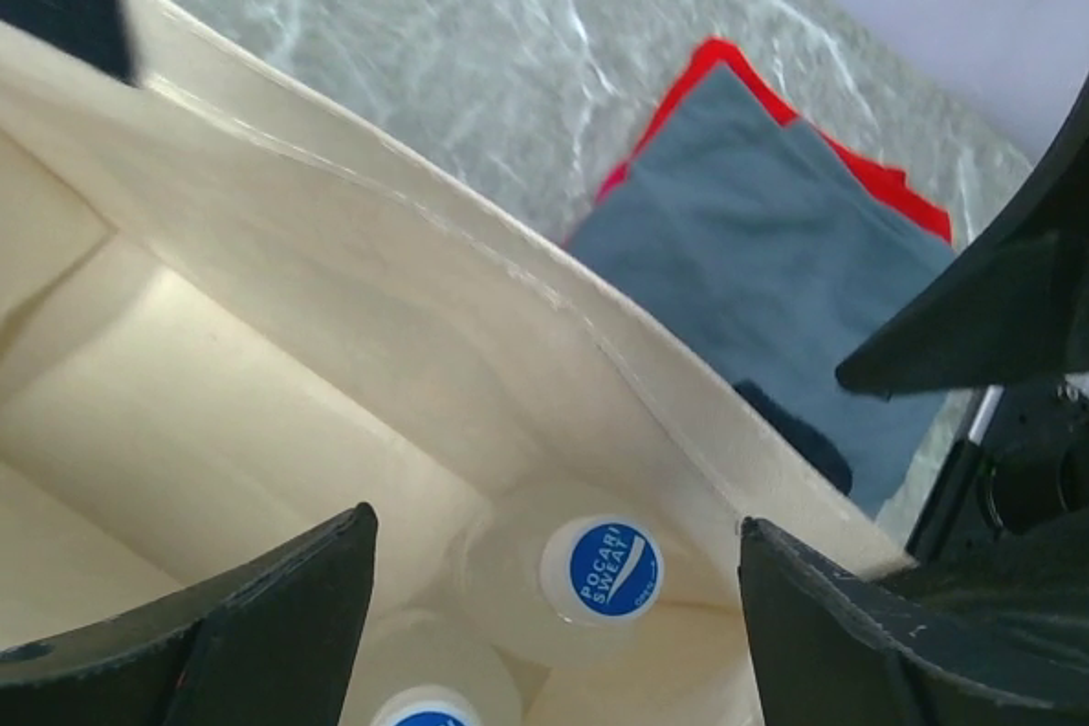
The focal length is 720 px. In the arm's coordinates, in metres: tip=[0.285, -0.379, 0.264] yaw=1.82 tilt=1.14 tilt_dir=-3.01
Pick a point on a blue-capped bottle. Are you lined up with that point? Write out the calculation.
Blue-capped bottle: pixel (556, 576)
Where the gripper would land if it went straight down: (495, 562)
Error right in the image ≈ 0.010 m
Error up in the image ≈ -0.007 m
Image right, in the arm's axes = (cos(yaw), sin(yaw)) = (cos(1.82), sin(1.82)) = (-0.247, 0.969)
Image up, in the arm's axes = (-sin(yaw), cos(yaw)) = (-0.969, -0.247)
Move = error right × image right + error up × image up = 0.010 × (-0.247, 0.969) + (-0.007) × (-0.969, -0.247) = (0.004, 0.011) m
New position = tip + move = (0.285, -0.379) + (0.004, 0.011) = (0.289, -0.368) m
Distance to move = √(0.004² + 0.011²) = 0.012 m
Lined up (within 0.02 m)? 0.012 < 0.02, so yes
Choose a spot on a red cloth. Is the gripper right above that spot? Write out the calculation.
Red cloth: pixel (882, 182)
Where the gripper would land if it went straight down: (495, 562)
Error right in the image ≈ 0.252 m
Error up in the image ≈ 0.258 m
Image right, in the arm's axes = (cos(yaw), sin(yaw)) = (cos(1.82), sin(1.82)) = (-0.247, 0.969)
Image up, in the arm's axes = (-sin(yaw), cos(yaw)) = (-0.969, -0.247)
Move = error right × image right + error up × image up = 0.252 × (-0.247, 0.969) + 0.258 × (-0.969, -0.247) = (-0.312, 0.180) m
New position = tip + move = (0.285, -0.379) + (-0.312, 0.180) = (-0.027, -0.199) m
Distance to move = √((-0.312)² + 0.180²) = 0.360 m
Lined up (within 0.02 m)? 0.360 ≥ 0.02, so no
